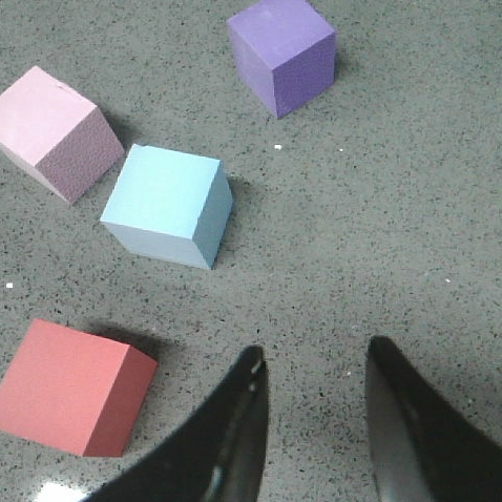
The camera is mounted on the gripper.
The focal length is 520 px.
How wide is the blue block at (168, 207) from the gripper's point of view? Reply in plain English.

From the image, the width of the blue block at (168, 207) is estimated at 8.0 centimeters.

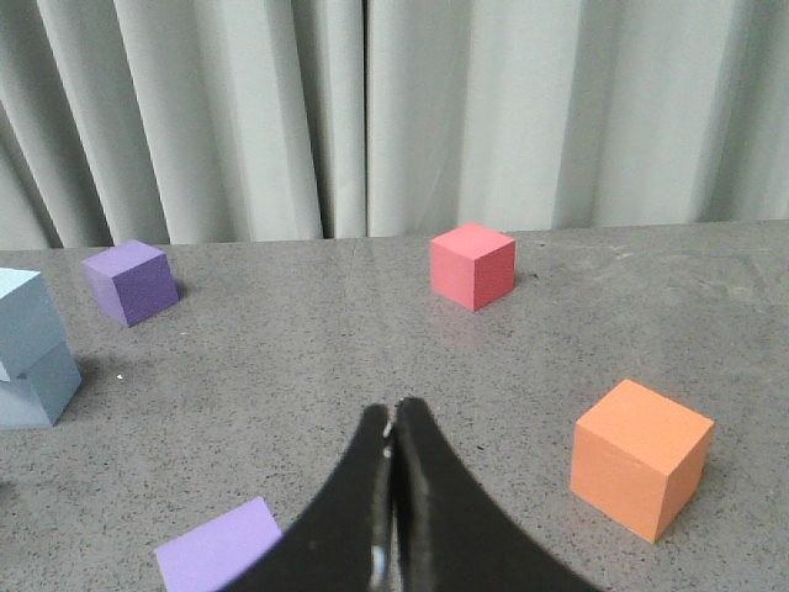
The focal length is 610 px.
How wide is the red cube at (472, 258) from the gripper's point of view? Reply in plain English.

From the image, the width of the red cube at (472, 258) is estimated at 8.2 centimeters.

